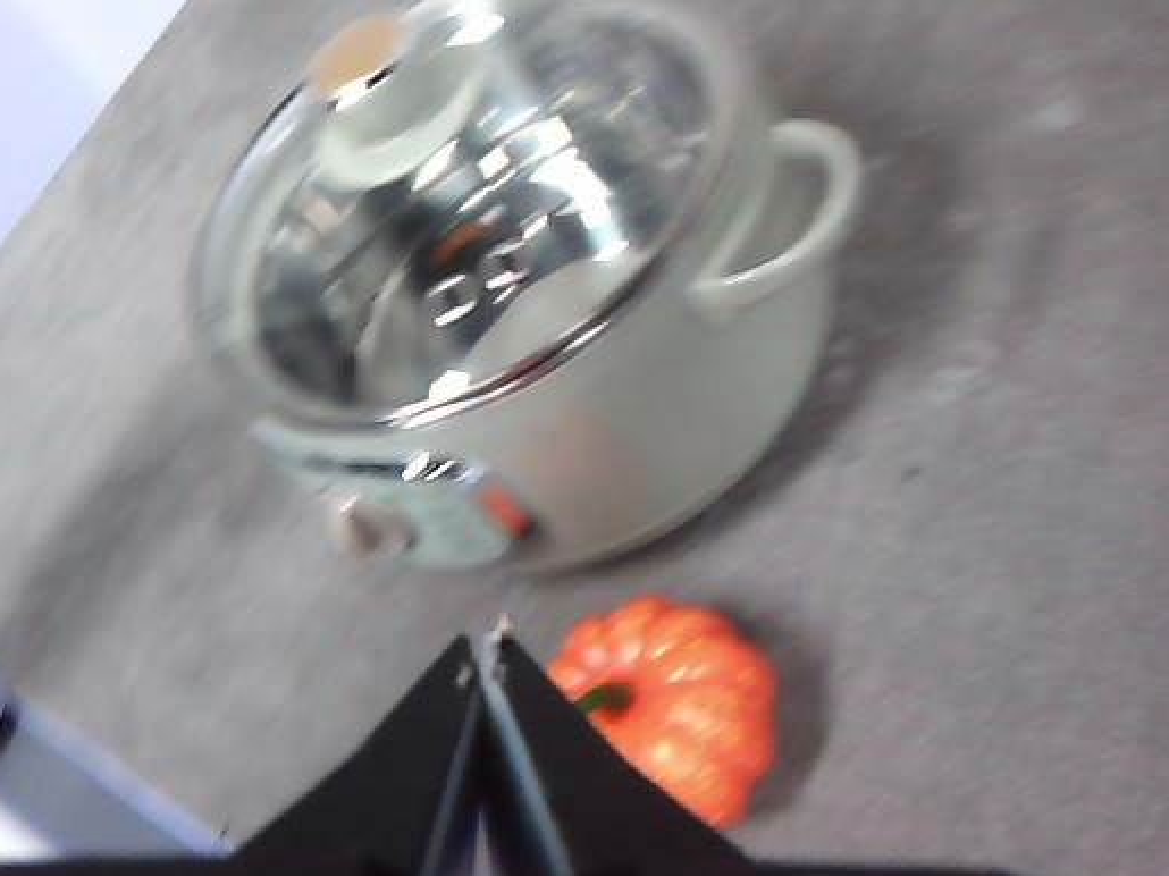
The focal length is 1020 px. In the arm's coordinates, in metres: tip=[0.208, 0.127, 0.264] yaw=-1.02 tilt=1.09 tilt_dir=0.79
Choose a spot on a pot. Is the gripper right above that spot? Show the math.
Pot: at (514, 280)
Spot straight below the gripper: below the image
Error right in the image ≈ -0.077 m
Error up in the image ≈ 0.320 m
Image right, in the arm's axes = (cos(yaw), sin(yaw)) = (cos(-1.02), sin(-1.02)) = (0.523, -0.852)
Image up, in the arm's axes = (-sin(yaw), cos(yaw)) = (0.852, 0.523)
Move = error right × image right + error up × image up = -0.077 × (0.523, -0.852) + 0.320 × (0.852, 0.523) = (0.232, 0.233) m
New position = tip + move = (0.208, 0.127) + (0.232, 0.233) = (0.440, 0.360) m
Distance to move = √(0.232² + 0.233²) = 0.329 m
Lined up (within 0.02 m)? 0.329 ≥ 0.02, so no
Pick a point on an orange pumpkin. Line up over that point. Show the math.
Orange pumpkin: at (663, 672)
Spot straight below the gripper: below the image
Error right in the image ≈ -0.022 m
Error up in the image ≈ 0.092 m
Image right, in the arm's axes = (cos(yaw), sin(yaw)) = (cos(-1.02), sin(-1.02)) = (0.523, -0.852)
Image up, in the arm's axes = (-sin(yaw), cos(yaw)) = (0.852, 0.523)
Move = error right × image right + error up × image up = -0.022 × (0.523, -0.852) + 0.092 × (0.852, 0.523) = (0.067, 0.067) m
New position = tip + move = (0.208, 0.127) + (0.067, 0.067) = (0.275, 0.194) m
Distance to move = √(0.067² + 0.067²) = 0.095 m
Lined up already (within 0.02 m)? 0.095 ≥ 0.02, so no
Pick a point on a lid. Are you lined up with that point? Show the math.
Lid: at (543, 182)
Spot straight below the gripper: below the image
Error right in the image ≈ -0.047 m
Error up in the image ≈ 0.341 m
Image right, in the arm's axes = (cos(yaw), sin(yaw)) = (cos(-1.02), sin(-1.02)) = (0.523, -0.852)
Image up, in the arm's axes = (-sin(yaw), cos(yaw)) = (0.852, 0.523)
Move = error right × image right + error up × image up = -0.047 × (0.523, -0.852) + 0.341 × (0.852, 0.523) = (0.266, 0.218) m
New position = tip + move = (0.208, 0.127) + (0.266, 0.218) = (0.474, 0.345) m
Distance to move = √(0.266² + 0.218²) = 0.344 m
Lined up (within 0.02 m)? 0.344 ≥ 0.02, so no
